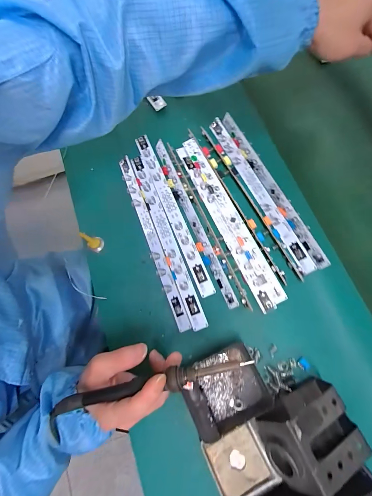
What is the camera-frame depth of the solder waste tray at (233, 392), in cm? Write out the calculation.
Opposite edges: (188, 411), (259, 373)
Physical size across the line of sight ≈ 9.5 cm
Size in the image = √((259 - 188)² + (411 - 373)²) = 81 px
Focal length ≈ 250 px
Depth = focal length · physical size / size in the image = 250 · 9.5 / 81 = 29.3 cm
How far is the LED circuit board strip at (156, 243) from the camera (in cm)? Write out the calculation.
Opposite edges: (121, 159), (186, 331)
Physical size across the line of sight ≈ 27.2 cm
Size in the image = √((186 - 121)² + (331 - 159)²) = 184 px
Depth = focal length · physical size / size in the image = 250 · 27.2 / 184 = 37.0 cm
